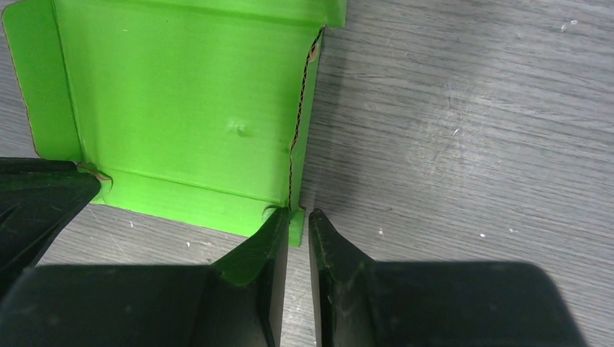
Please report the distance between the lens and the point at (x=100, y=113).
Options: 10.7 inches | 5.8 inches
5.8 inches

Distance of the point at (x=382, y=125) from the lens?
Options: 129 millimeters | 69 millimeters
129 millimeters

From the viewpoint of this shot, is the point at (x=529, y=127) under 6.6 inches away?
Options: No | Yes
Yes

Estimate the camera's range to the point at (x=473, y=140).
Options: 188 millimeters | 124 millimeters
124 millimeters

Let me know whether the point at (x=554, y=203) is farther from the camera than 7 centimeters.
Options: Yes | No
Yes

